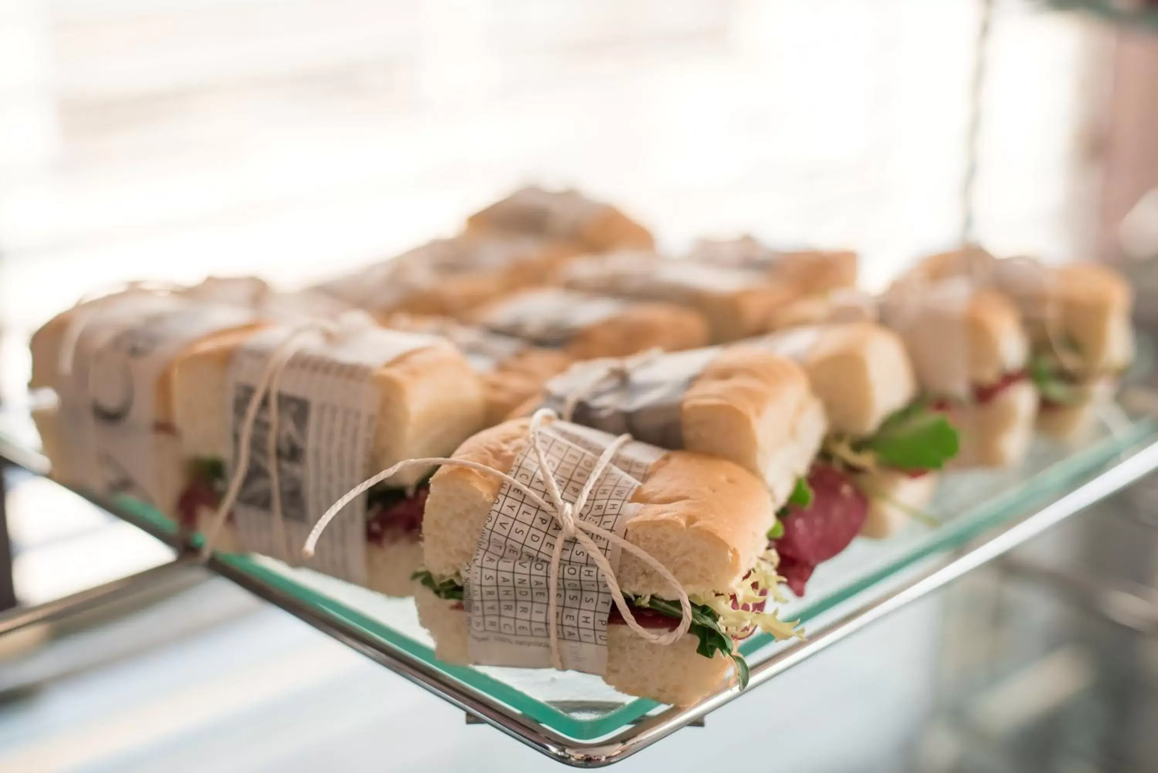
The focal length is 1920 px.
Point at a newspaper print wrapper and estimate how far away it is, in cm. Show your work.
Position in the image: (312, 442)
Edge pixels: (291, 562), (328, 342)
Size in the image = √((328 − 291)² + (562 − 342)²) = 223 px
Real size ≈ 6.9 cm
Depth = focal length × real size / size in the image = 1920 × 6.9 / 223 = 59.4 cm
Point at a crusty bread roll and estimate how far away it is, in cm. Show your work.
Position in the image: (666, 528)
Edge pixels: (423, 534), (749, 566)
Size in the image = √((749 − 423)² + (566 − 534)²) = 328 px
Real size ≈ 9.0 cm
Depth = focal length × real size / size in the image = 1920 × 9.0 / 328 = 52.7 cm
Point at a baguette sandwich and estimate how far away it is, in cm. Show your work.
Position in the image: (652, 521)
Edge pixels: (426, 545), (774, 583)
Size in the image = √((774 − 426)² + (583 − 545)²) = 350 px
Real size ≈ 9.6 cm
Depth = focal length × real size / size in the image = 1920 × 9.6 / 350 = 52.7 cm
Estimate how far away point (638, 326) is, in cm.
69.2
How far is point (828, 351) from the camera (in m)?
0.632
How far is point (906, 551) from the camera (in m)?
0.628
